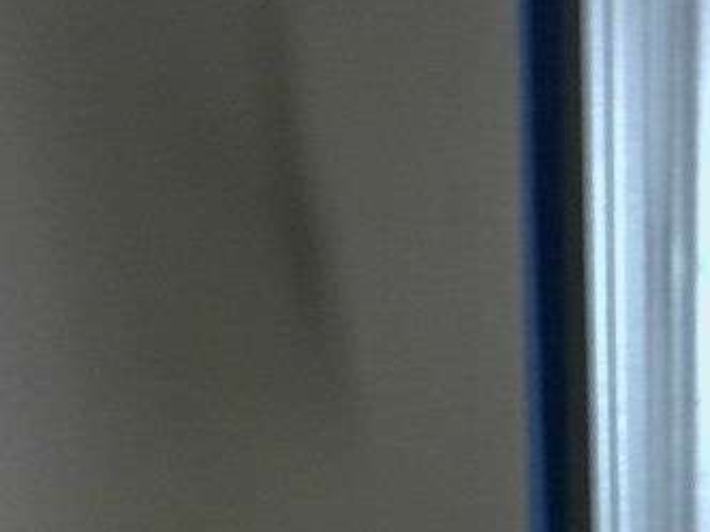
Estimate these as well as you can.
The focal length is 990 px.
* **camera depth of pixel (x=238, y=227):** 23.3 centimeters
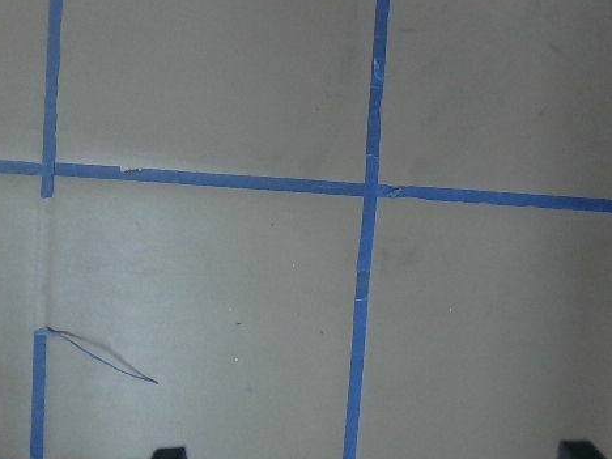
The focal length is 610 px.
* **camera depth of pixel (x=370, y=60):** 45.4 centimeters
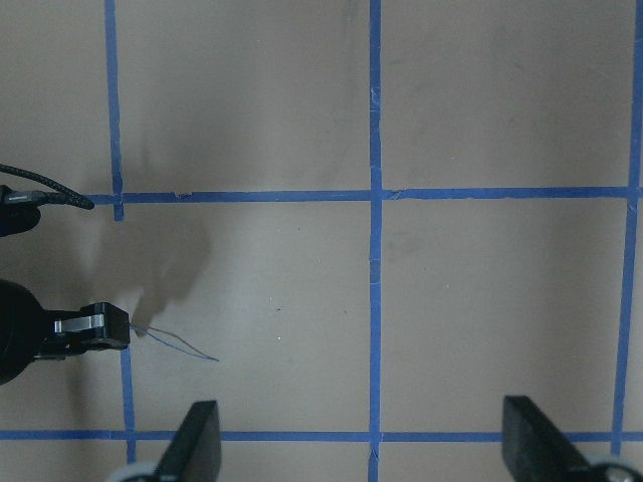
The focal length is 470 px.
* **camera depth of pixel (x=273, y=283):** 45.0 centimeters
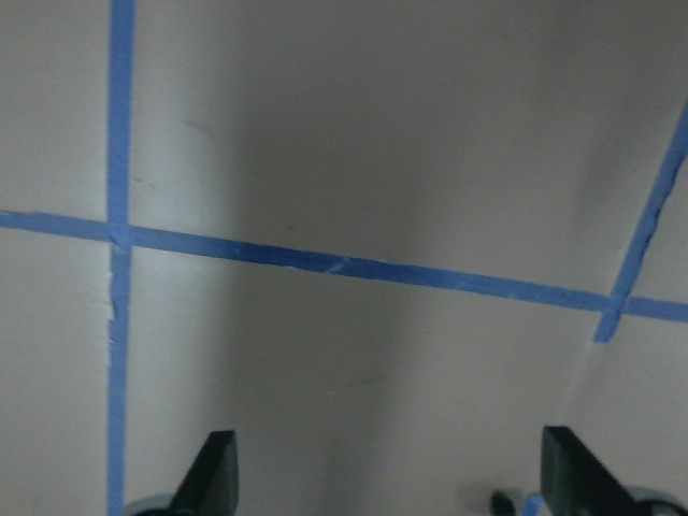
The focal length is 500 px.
* **camera depth of pixel (x=83, y=233):** 23.6 centimeters
